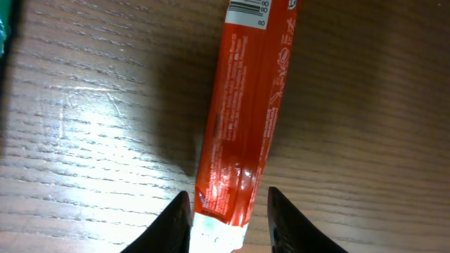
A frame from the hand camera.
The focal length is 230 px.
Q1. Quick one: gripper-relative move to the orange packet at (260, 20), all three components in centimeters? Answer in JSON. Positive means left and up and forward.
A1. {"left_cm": -1.3, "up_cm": 7.2, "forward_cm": 1.6}

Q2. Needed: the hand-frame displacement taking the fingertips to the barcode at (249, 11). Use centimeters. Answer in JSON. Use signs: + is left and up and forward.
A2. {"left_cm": -0.9, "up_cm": 7.4, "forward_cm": 1.6}

